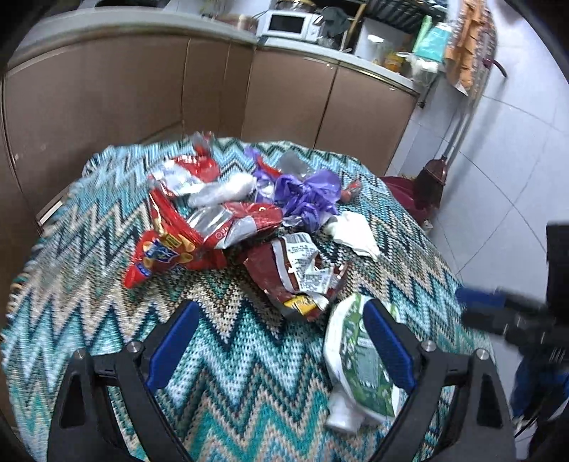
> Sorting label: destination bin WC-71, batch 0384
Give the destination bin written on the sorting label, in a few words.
Bin WC-71
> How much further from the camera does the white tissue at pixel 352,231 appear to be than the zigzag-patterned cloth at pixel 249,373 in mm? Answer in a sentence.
The white tissue at pixel 352,231 is more remote from the camera than the zigzag-patterned cloth at pixel 249,373 by 124 mm.
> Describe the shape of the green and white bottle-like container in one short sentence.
It is a flattened, rounded bottle shape that narrows to a white cap at one end.
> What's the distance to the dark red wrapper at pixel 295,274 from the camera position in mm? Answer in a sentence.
The depth at the dark red wrapper at pixel 295,274 is 196 mm.
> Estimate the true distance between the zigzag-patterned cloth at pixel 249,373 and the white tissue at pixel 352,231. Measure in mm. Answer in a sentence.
In the real scene, the zigzag-patterned cloth at pixel 249,373 and the white tissue at pixel 352,231 are separated by 202 mm, point to point.
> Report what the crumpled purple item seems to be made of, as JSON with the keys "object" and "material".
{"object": "crumpled purple item", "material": "thin plastic or foil"}
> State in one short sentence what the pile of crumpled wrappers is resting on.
The crumpled wrappers are resting on a zigzag-patterned cloth.
